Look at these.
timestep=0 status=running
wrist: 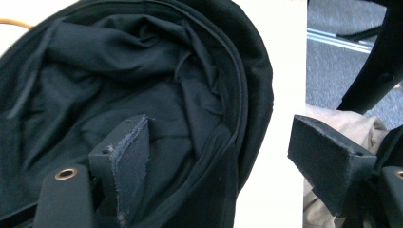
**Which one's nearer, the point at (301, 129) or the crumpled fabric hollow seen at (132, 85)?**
The point at (301, 129)

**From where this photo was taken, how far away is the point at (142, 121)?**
Roughly 0.091 m

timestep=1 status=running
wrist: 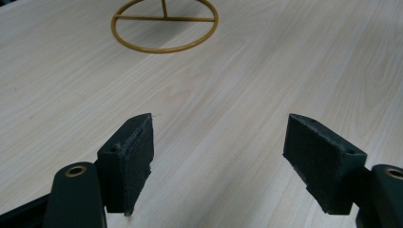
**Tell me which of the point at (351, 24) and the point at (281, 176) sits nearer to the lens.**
The point at (281, 176)

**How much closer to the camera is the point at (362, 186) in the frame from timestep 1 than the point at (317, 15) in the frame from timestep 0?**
1.349 m

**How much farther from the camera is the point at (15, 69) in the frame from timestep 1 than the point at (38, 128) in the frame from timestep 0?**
0.079 m

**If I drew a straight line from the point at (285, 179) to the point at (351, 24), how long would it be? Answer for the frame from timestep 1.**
Roughly 0.277 m

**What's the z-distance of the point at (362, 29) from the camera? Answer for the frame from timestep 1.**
Roughly 0.299 m

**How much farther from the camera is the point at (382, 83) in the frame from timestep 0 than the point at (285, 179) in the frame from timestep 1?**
0.204 m

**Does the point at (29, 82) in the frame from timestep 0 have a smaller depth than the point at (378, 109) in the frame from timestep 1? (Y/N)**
Y

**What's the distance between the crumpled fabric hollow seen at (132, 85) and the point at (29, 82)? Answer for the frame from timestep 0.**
Roughly 0.086 m

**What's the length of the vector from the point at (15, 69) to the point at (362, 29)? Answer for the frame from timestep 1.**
Roughly 0.474 m

